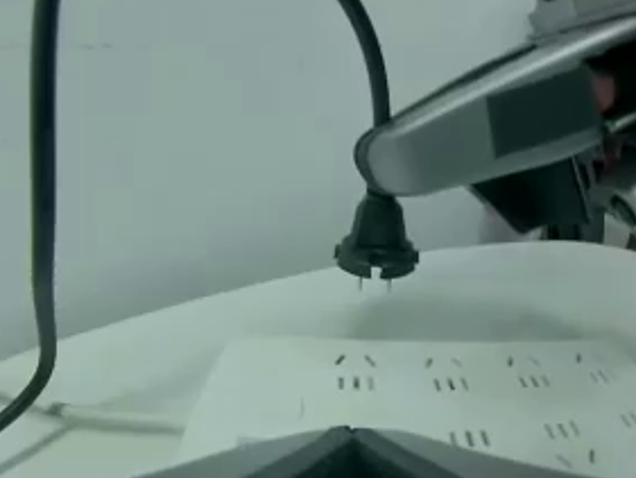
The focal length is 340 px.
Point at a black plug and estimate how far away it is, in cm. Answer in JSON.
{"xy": [376, 243], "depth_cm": 13.7}
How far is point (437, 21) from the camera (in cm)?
39.6
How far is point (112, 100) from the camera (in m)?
0.18
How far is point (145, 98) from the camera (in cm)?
20.0
